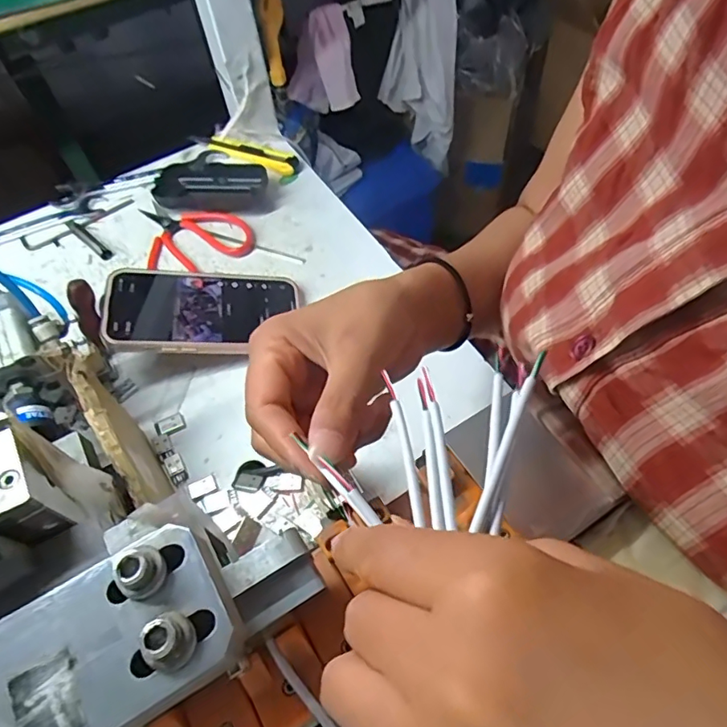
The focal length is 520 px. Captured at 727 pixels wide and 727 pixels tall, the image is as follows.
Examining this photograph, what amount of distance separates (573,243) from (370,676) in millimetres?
208

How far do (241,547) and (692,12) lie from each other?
353 millimetres

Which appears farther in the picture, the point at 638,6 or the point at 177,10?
the point at 177,10

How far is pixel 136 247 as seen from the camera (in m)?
0.506

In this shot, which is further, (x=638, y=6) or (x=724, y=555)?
(x=638, y=6)

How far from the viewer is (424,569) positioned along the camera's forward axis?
129 mm

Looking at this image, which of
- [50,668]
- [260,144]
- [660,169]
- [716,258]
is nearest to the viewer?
[50,668]

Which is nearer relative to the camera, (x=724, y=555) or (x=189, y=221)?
(x=724, y=555)

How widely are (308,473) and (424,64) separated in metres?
0.922

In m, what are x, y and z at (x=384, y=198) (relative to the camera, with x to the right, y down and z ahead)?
(0.043, -0.344, 1.094)

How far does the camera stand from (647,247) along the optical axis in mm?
203

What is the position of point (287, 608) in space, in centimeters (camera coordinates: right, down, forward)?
(-2.6, 8.4, 17.9)

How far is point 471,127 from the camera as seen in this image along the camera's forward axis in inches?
44.89

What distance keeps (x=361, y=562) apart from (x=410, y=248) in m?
0.537

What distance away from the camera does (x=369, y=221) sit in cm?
108.7

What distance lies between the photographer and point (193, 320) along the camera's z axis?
0.410 meters

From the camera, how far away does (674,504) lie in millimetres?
191

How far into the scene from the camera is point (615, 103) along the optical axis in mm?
234

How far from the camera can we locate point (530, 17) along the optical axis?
4.176 ft

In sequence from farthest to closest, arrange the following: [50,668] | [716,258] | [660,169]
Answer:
[660,169] > [716,258] > [50,668]

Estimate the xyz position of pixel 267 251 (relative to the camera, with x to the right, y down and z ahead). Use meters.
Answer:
(-0.091, -0.105, 0.493)

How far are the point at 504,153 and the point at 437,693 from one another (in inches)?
46.36

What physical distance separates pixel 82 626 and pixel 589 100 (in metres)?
0.290
